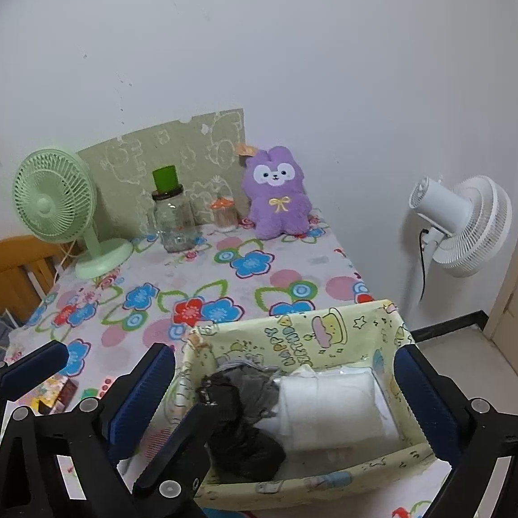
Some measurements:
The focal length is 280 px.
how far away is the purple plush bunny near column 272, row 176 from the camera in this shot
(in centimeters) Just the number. 57.1
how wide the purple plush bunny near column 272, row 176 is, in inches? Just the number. 4.7
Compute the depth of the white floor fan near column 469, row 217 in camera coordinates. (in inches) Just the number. 22.2
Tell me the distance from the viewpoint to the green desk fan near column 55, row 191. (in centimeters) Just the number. 37.7
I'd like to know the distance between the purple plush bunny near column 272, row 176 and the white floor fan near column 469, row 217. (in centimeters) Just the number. 48.7
